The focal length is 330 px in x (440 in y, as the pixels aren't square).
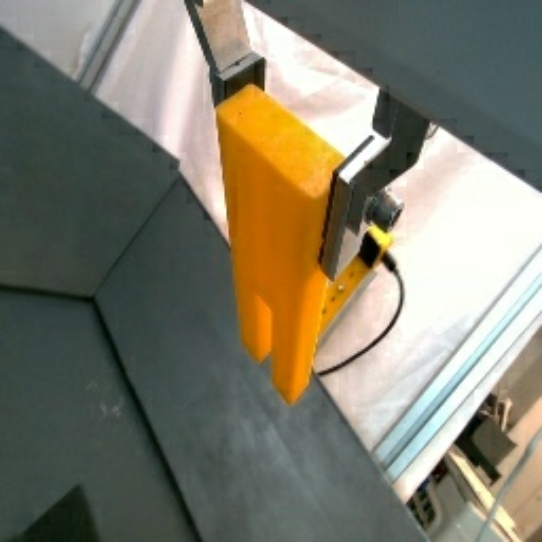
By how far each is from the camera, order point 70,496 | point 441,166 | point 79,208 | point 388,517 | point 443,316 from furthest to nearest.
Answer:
point 441,166 > point 443,316 > point 79,208 > point 388,517 > point 70,496

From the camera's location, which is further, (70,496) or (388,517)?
(388,517)

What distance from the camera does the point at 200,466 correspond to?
0.372 metres

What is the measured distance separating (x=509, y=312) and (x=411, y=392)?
0.487 feet

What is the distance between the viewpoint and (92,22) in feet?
2.829

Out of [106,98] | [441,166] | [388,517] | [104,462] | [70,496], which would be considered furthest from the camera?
[106,98]

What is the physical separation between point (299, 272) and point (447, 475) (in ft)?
3.931

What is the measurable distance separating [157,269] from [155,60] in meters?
0.481

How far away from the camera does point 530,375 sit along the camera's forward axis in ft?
9.839

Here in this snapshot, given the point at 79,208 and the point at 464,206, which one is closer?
the point at 79,208

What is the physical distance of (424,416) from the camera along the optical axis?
1.453 ft

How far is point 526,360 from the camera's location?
303.3 cm

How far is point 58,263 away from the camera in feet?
1.333

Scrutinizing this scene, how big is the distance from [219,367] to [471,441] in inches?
125.70

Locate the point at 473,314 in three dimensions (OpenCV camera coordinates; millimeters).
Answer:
(289, 43, 455)

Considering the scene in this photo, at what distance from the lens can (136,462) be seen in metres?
0.353

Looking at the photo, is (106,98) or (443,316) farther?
(106,98)

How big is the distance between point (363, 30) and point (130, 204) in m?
0.484

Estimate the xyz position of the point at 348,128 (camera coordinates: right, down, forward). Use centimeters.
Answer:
(14.9, -19.4, 58.7)

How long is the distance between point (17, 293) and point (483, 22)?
450mm

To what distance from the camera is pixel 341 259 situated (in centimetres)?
12.0

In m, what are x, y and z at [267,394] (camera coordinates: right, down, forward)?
(0.004, 0.117, 0.425)

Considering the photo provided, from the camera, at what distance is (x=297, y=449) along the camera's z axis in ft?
1.309
